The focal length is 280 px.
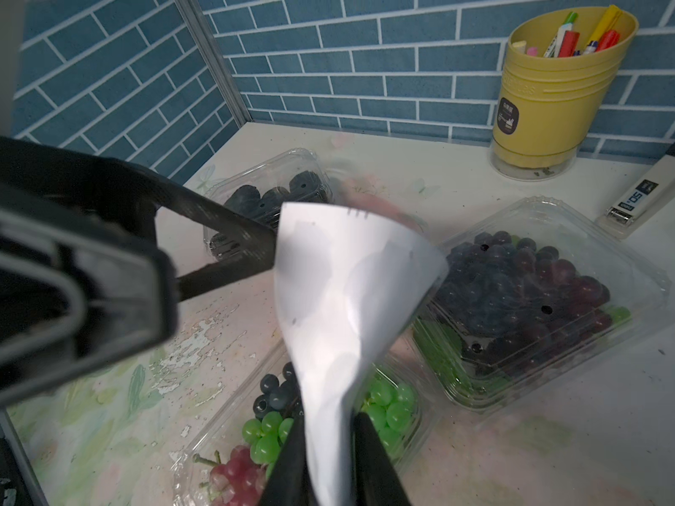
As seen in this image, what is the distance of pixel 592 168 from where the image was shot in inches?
16.81

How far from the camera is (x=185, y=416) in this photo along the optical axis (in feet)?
1.109

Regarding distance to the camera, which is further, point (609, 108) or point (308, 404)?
point (609, 108)

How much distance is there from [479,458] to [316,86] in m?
0.660

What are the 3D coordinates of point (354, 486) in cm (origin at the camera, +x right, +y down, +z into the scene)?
(0.4, 5.4, 6.9)

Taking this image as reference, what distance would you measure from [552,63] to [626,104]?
16.8 centimetres

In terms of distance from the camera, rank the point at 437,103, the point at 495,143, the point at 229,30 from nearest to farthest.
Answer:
1. the point at 495,143
2. the point at 437,103
3. the point at 229,30

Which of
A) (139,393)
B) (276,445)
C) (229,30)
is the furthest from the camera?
(229,30)

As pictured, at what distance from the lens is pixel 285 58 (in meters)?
0.621

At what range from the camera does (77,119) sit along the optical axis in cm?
51.6

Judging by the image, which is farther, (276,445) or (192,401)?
(192,401)

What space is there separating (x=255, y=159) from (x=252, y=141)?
7.9 cm

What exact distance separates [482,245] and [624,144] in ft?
1.077

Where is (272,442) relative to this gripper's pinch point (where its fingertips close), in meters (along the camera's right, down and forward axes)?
(-0.052, 0.097, 0.142)

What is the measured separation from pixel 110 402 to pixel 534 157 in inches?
25.97

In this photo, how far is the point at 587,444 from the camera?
0.251 meters

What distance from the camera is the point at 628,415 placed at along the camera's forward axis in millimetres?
257

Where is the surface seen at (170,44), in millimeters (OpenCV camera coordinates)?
(-367, -426, 620)

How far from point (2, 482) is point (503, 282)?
0.610 metres

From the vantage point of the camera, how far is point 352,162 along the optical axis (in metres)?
0.569

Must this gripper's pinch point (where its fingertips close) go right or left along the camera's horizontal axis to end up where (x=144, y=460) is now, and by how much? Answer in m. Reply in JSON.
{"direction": "left", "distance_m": 0.225}

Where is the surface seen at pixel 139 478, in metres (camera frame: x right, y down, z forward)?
(-0.228, 0.242, 0.308)

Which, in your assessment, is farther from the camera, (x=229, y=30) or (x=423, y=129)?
(x=229, y=30)

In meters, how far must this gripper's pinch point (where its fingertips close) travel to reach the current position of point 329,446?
0.026

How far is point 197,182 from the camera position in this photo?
0.662 meters

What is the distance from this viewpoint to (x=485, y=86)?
482mm

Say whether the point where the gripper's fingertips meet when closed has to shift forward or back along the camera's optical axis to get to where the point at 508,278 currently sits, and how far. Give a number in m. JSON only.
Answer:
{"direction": "forward", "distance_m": 0.179}
